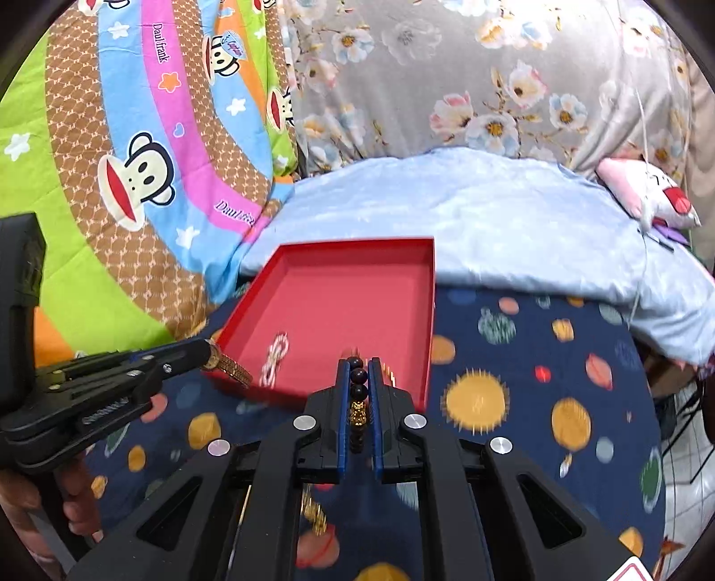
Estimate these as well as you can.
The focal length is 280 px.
ok so the spot at (539, 329) and the spot at (251, 94), which one is further away from the camera in this shot

the spot at (251, 94)

Need the closer of the spot at (209, 331) and the spot at (275, 363) to the camera.

the spot at (275, 363)

Compute the depth of the spot at (211, 435) in camera coordinates.

about 24.3 cm

Calculate the distance from the spot at (539, 329) to the spot at (211, 435).

about 41.3 cm

I'd like to know the distance between the spot at (347, 204) and the spot at (209, 331).

about 44.5 cm

what is distance between the spot at (251, 94) and the spot at (193, 189)

about 42.4 cm

Please tell me the depth of the spot at (193, 189) as seen from the camera.

about 53.4 cm

